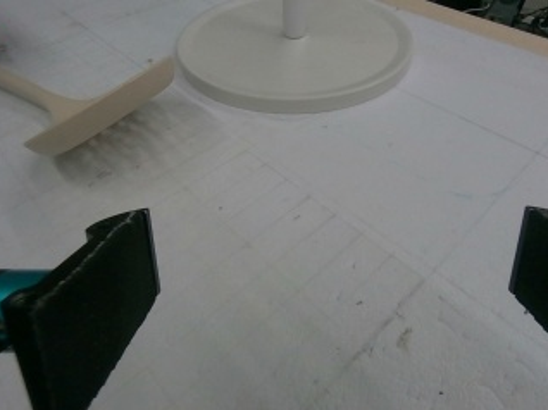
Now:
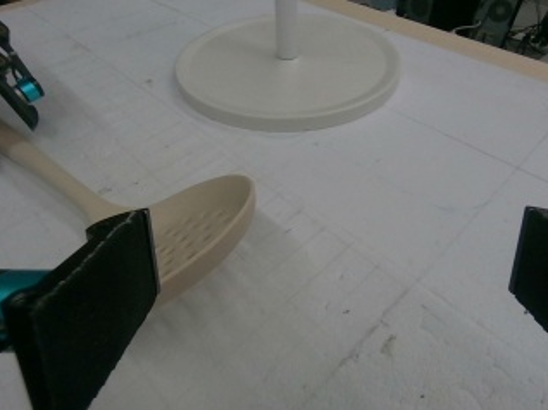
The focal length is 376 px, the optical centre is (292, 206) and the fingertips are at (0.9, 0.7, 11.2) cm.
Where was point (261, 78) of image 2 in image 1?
[266, 58]
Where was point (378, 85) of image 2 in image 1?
[390, 66]
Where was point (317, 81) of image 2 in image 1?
[326, 62]
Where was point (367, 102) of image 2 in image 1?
[379, 83]
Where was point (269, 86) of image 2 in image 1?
[276, 67]
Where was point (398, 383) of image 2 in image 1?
[416, 378]
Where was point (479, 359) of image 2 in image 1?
[501, 354]
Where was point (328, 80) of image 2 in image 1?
[337, 60]
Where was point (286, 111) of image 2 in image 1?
[294, 92]
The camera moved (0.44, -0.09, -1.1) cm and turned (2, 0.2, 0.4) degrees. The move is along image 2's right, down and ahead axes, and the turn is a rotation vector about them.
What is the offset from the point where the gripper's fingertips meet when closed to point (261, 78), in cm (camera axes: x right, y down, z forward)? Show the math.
In image 1: (266, 58)
Lens distortion: small
With the camera's turn undone = (266, 58) rotated by (-2, -0.2, -0.4) degrees = (264, 73)
Parallax in y = 73 - 78 = -5 px, too small to triangulate
Depth by eye ~ 32.3 cm
Right of the camera = (x - centre x) * depth / focal length = (261 - 292) * 32.3 / 376 = -2.7 cm
Down from the camera = (y - centre y) * depth / focal length = (78 - 206) * 32.3 / 376 = -11.0 cm
Offset = (right, down, depth) - fingertips = (-2.7, -11.0, 32.3) - (0.9, 0.7, 11.2) = (-3.6, -11.7, 21.1) cm
Would closing now pinch that exact spot? no
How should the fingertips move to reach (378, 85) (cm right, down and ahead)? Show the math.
In image 1: (390, 66)
Lens distortion: small
With the camera's turn undone = (390, 66) rotated by (-2, -0.2, -0.4) degrees = (386, 80)
Parallax in x = 386 - 378 = 8 px, too small to triangulate
Depth by eye ~ 31.0 cm
Right of the camera = (x - centre x) * depth / focal length = (378 - 292) * 31.0 / 376 = 7.1 cm
Down from the camera = (y - centre y) * depth / focal length = (85 - 206) * 31.0 / 376 = -10.0 cm
Offset = (right, down, depth) - fingertips = (7.1, -10.0, 31.0) - (0.9, 0.7, 11.2) = (6.2, -10.7, 19.8) cm
Would closing now pinch that exact spot? no
